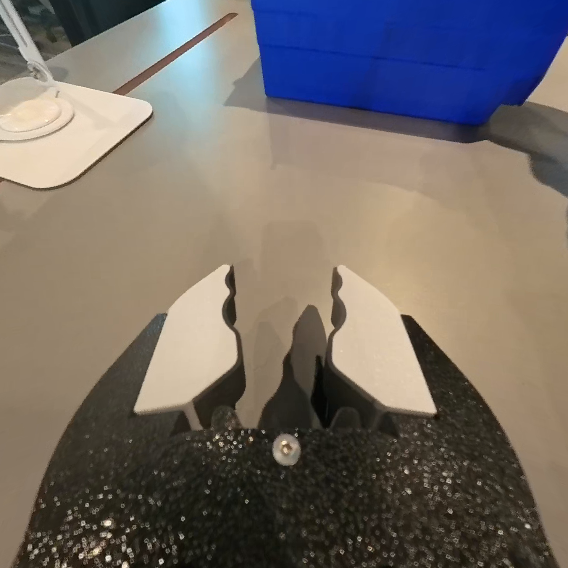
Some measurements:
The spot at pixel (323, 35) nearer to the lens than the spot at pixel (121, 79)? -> yes
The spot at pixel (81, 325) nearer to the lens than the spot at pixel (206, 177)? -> yes
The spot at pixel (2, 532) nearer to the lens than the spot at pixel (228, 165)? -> yes
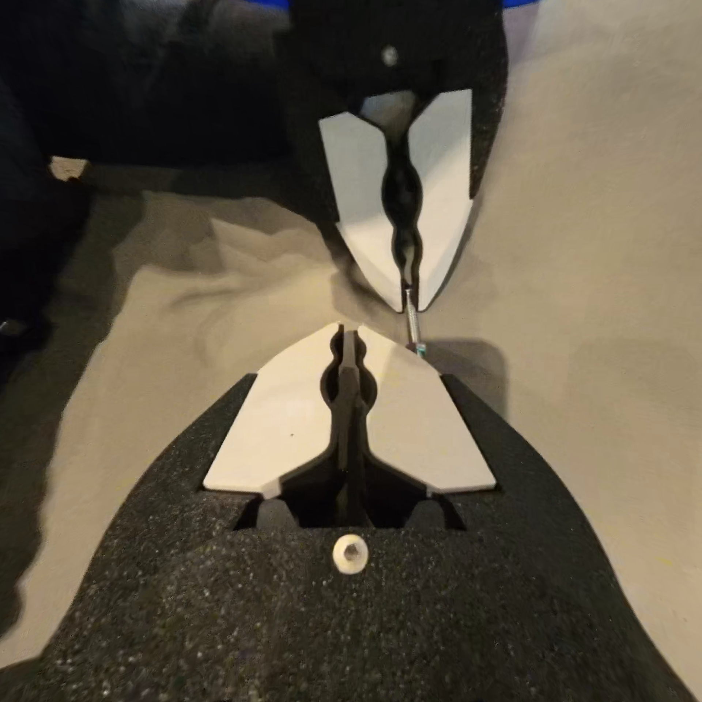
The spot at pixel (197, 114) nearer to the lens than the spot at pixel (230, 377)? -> no
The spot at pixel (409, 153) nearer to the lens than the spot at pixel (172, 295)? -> yes
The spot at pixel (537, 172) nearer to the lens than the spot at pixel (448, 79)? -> no
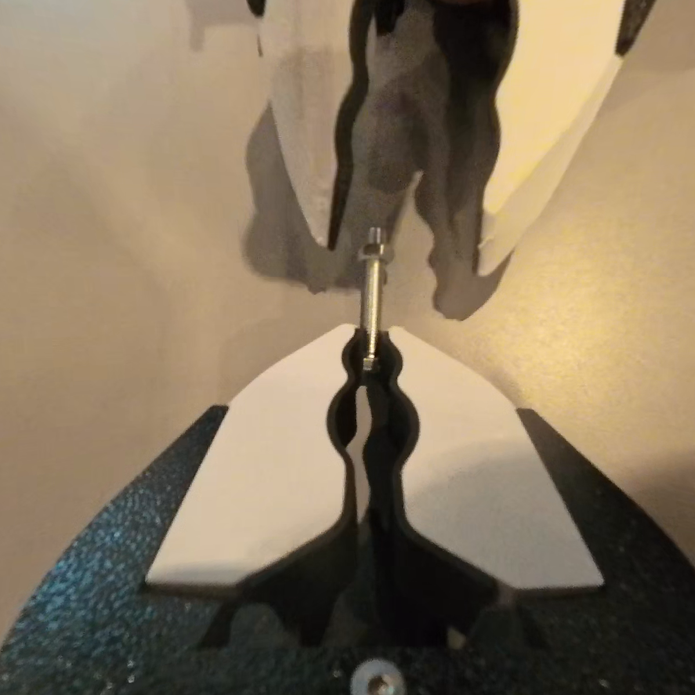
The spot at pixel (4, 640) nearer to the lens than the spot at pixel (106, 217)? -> yes
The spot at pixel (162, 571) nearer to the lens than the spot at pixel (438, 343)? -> yes
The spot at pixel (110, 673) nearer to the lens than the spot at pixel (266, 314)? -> yes
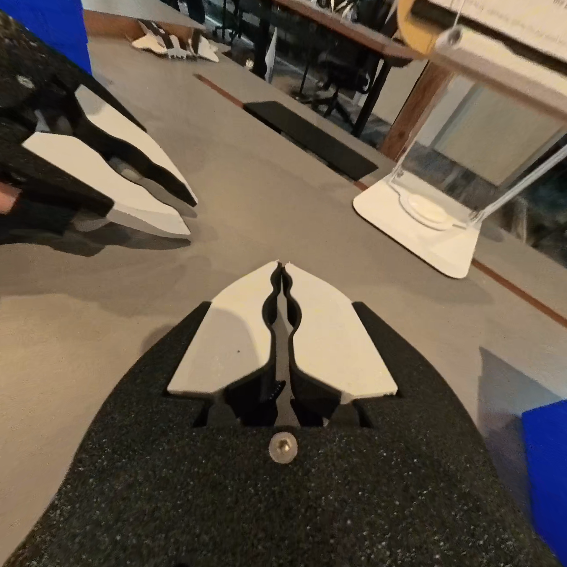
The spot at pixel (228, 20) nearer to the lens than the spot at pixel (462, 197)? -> no
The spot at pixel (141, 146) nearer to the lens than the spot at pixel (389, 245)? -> yes
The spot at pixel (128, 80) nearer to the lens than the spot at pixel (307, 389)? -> no
